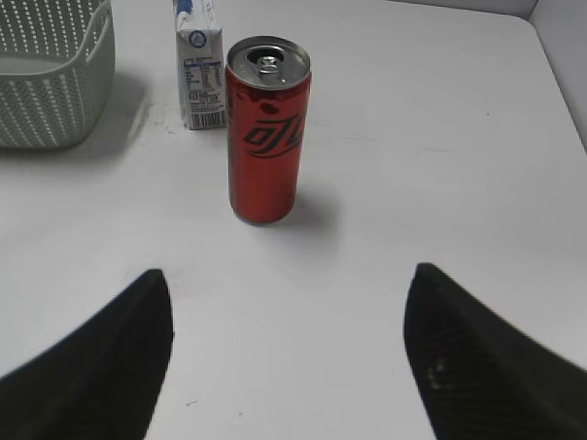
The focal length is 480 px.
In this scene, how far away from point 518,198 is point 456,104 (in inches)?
5.33

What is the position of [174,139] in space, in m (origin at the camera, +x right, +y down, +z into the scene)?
(-0.111, -0.075, 0.444)

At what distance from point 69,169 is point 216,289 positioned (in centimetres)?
18.0

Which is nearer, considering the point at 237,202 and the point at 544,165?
the point at 237,202

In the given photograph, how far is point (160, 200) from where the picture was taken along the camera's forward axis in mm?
395

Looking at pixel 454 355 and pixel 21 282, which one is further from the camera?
pixel 21 282

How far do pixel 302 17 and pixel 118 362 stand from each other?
0.587 m

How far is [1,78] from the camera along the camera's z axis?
338 mm

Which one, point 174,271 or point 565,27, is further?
point 565,27

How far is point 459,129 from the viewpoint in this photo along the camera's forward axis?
0.473 meters

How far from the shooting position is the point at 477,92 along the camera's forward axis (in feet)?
1.692

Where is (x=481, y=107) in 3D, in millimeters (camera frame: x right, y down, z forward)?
(198, -119, 499)

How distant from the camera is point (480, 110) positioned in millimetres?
496

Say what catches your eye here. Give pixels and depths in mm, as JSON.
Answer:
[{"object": "cola", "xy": [267, 127], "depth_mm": 297}]

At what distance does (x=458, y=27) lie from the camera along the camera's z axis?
604 millimetres

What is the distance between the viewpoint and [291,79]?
28.0 cm

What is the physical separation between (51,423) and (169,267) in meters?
0.299

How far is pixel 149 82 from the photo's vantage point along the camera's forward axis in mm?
499
